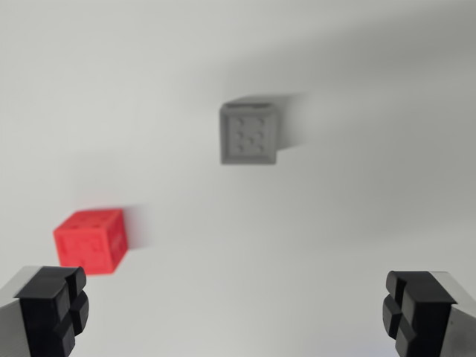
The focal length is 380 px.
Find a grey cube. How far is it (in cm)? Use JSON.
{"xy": [248, 124], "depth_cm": 35.8}
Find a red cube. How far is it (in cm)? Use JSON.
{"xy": [91, 239], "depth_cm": 39.3}
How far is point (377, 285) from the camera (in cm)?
46.2
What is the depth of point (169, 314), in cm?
47.6
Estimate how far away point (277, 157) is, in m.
0.42
